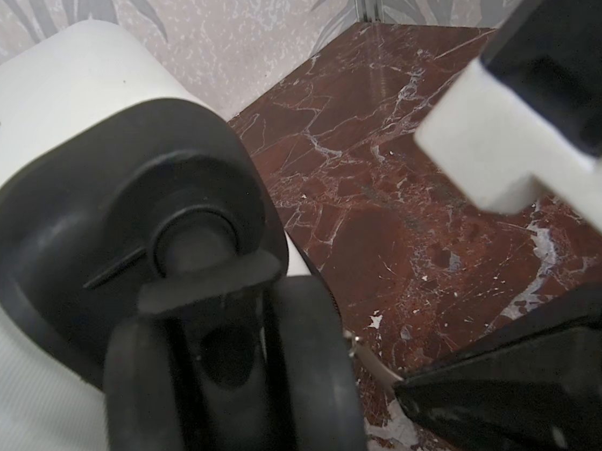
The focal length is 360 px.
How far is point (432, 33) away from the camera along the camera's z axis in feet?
1.864

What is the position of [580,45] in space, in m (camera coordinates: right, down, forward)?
(0.048, -0.029, 0.072)

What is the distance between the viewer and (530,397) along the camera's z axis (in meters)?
0.104

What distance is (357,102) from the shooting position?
0.504 metres

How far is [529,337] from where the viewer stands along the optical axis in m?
0.122

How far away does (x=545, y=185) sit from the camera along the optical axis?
0.083 m

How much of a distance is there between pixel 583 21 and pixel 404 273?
248 millimetres

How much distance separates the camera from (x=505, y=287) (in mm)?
277

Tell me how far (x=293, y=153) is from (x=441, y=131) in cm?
38.4

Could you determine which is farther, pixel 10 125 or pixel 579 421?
pixel 10 125

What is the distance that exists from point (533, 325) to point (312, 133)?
0.391 m

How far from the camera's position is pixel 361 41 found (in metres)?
0.623

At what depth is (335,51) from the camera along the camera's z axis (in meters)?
0.628

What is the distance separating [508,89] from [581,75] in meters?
0.011

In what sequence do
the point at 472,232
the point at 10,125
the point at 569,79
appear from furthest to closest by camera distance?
the point at 472,232 → the point at 10,125 → the point at 569,79

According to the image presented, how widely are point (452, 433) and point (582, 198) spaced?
0.339ft

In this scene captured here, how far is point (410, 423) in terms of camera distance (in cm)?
22.9

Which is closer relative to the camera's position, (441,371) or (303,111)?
(441,371)

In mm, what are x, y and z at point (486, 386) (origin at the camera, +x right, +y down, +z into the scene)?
(57, 48, 118)

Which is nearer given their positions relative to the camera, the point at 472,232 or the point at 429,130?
the point at 429,130

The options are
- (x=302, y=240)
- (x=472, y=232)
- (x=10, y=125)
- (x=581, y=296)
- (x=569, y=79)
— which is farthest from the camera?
(x=302, y=240)

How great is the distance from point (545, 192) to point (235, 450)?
0.081 metres

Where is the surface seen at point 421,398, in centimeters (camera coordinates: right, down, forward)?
(4.7, 6.4, 14.5)
